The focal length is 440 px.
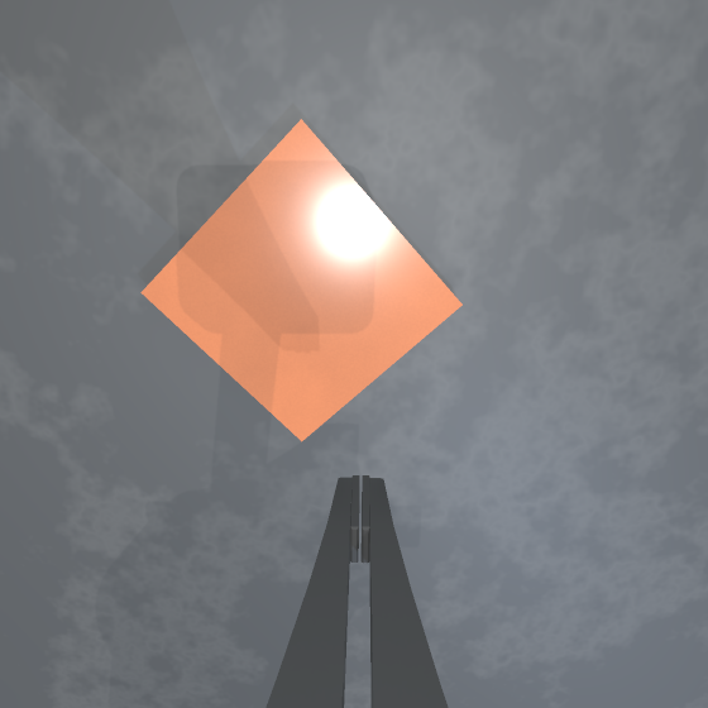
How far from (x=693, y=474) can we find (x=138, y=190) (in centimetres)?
23.0

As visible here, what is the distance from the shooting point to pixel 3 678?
0.215 meters

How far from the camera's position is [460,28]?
0.423ft

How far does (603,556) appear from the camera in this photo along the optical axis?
0.615ft

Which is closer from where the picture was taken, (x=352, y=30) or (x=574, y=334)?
(x=352, y=30)

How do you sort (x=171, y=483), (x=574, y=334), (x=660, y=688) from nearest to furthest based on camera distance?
(x=574, y=334)
(x=171, y=483)
(x=660, y=688)

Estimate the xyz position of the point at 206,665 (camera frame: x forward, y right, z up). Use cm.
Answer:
(21.1, -7.0, -14.9)

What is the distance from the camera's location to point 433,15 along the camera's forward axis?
0.128 m

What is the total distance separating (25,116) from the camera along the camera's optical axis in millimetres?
138

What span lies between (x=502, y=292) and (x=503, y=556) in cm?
11.4

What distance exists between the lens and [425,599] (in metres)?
0.196

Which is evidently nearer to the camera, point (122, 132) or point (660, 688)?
point (122, 132)

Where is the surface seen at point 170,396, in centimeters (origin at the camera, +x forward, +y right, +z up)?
(16.7, -7.0, -1.6)

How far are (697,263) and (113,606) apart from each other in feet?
0.894

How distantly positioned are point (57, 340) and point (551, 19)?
0.192 metres

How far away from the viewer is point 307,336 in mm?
152

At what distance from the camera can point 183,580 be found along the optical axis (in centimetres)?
19.5
